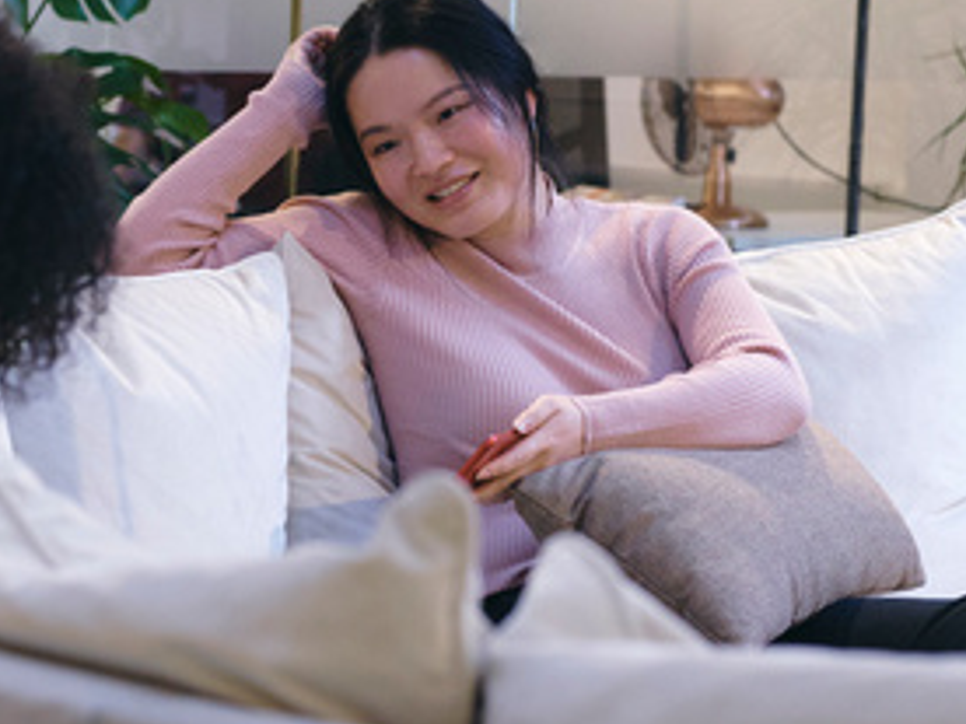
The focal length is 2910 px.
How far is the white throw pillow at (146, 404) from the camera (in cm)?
258.4
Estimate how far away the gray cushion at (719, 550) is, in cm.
264.6
